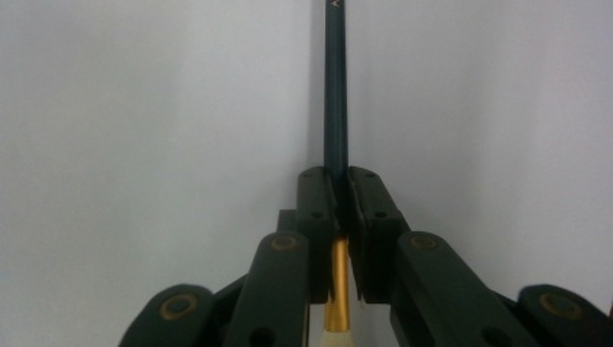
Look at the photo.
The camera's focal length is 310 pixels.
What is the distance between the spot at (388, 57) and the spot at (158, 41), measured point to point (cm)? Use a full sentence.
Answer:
The distance separating the spot at (388, 57) and the spot at (158, 41) is roughly 8.1 cm.
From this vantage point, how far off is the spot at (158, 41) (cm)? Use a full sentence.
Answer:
Relative to the camera, the spot at (158, 41) sits at a depth of 10.7 cm.
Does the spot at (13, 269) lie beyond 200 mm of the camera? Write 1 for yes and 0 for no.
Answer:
0
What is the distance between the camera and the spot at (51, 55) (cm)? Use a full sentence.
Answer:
The distance from the camera to the spot at (51, 55) is 10.5 cm.
